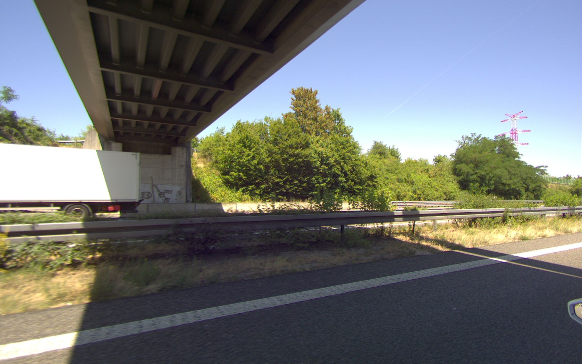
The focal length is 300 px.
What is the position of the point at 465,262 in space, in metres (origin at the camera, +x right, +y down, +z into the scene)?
(3.39, 1.48, 5.88)

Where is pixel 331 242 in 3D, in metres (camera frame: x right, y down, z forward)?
(0.99, 1.42, 7.64)

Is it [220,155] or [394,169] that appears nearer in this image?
[220,155]

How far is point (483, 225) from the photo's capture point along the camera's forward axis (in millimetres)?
10410

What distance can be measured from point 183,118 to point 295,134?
16.6 meters

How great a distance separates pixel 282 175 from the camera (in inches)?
1364

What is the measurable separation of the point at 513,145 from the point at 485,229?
2302 inches

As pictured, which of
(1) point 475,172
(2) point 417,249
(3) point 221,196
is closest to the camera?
(2) point 417,249

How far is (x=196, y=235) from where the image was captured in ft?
19.8

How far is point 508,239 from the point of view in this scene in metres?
8.54

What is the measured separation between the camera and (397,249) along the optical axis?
22.9 feet

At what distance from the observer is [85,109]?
1829 cm

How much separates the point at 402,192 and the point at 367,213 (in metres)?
34.8

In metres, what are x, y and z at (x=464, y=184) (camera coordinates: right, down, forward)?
(28.48, 0.05, 49.66)

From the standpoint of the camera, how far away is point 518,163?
180ft

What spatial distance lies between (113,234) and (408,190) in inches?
1565

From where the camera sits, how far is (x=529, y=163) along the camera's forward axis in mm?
57029

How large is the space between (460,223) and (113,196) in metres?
16.0

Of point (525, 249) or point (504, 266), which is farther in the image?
point (525, 249)

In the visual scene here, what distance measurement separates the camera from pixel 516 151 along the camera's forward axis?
57175mm

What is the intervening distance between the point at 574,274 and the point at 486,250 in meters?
1.88

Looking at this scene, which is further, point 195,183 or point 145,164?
point 195,183

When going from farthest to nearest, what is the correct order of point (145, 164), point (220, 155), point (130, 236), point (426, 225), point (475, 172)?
point (475, 172) > point (220, 155) > point (145, 164) > point (426, 225) > point (130, 236)
